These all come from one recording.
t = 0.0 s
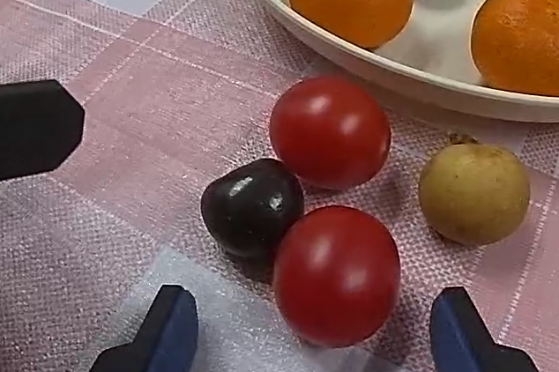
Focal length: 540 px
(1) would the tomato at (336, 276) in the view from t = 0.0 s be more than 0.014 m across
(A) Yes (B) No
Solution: (A)
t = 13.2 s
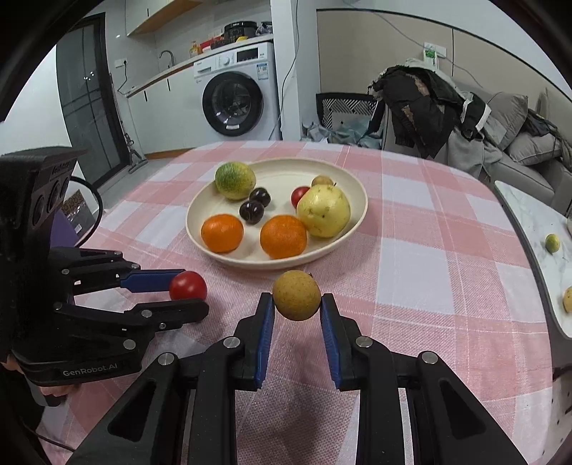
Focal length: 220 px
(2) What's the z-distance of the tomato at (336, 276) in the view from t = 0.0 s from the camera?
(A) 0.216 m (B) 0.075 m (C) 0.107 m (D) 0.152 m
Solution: (C)
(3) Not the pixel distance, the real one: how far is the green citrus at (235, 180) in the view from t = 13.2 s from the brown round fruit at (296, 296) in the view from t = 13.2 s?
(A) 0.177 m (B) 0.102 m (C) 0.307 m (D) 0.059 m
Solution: (A)
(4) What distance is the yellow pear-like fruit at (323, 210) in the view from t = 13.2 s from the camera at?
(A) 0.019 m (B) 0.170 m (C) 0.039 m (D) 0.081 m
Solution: (B)
